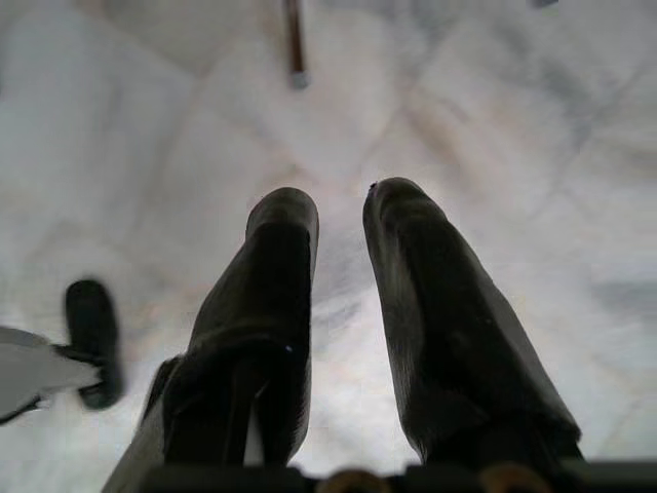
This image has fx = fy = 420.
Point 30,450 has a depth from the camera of 62.2cm.
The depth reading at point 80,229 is 62.3cm.
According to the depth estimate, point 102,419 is 62.5cm from the camera.
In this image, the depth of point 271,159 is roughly 63.8cm.
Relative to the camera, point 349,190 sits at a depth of 64.7cm.
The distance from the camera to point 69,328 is 60.1cm.
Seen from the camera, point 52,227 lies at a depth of 62.1cm.
